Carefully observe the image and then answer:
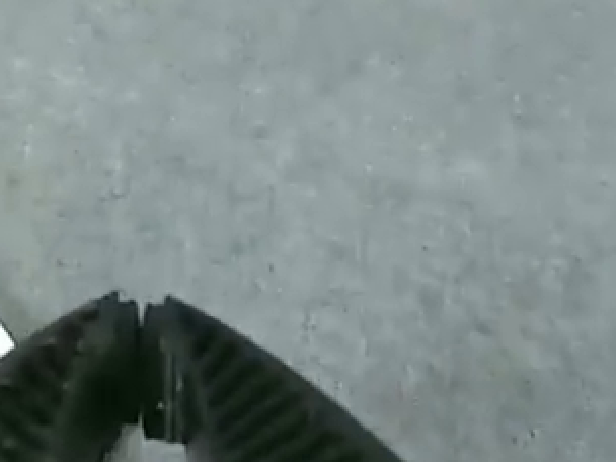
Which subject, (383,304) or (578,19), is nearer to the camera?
(383,304)

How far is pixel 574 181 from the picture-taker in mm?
466

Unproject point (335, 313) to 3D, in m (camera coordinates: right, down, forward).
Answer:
(0.011, 0.035, 0.395)

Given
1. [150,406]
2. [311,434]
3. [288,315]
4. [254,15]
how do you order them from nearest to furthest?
1. [311,434]
2. [150,406]
3. [288,315]
4. [254,15]

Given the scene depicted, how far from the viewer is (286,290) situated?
0.393 metres

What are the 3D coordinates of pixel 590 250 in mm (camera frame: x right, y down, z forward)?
(131, 8, 449)

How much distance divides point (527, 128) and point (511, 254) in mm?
74

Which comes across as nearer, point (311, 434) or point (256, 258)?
point (311, 434)

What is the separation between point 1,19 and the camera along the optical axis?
1.361 ft

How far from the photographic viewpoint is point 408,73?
18.41 inches

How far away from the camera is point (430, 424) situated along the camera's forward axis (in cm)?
38.5

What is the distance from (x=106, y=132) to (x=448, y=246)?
6.41 inches

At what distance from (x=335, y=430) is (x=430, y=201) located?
338 millimetres

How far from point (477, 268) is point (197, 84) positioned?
154 millimetres

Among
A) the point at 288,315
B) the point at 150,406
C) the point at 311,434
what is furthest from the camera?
the point at 288,315

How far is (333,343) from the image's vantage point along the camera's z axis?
15.29 inches

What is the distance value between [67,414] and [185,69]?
34.4 cm

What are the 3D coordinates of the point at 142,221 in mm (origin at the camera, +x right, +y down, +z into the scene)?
(-70, -4, 387)

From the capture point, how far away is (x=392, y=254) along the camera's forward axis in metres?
0.417

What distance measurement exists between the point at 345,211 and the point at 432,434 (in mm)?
103

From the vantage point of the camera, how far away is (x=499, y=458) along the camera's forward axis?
38.7 centimetres

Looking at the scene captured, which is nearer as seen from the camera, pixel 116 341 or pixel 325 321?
pixel 116 341

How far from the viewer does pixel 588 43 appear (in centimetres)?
51.3
